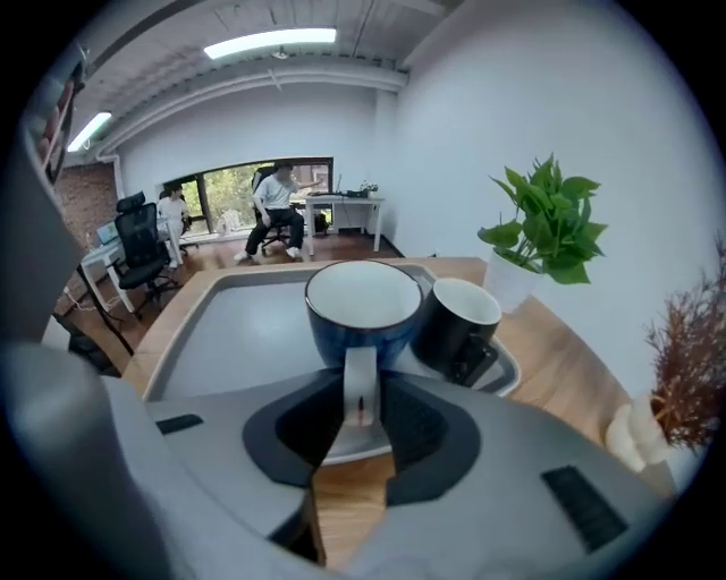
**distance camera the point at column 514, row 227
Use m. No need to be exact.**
0.20

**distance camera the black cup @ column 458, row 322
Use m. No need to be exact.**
0.13

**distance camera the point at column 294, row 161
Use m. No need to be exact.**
2.44

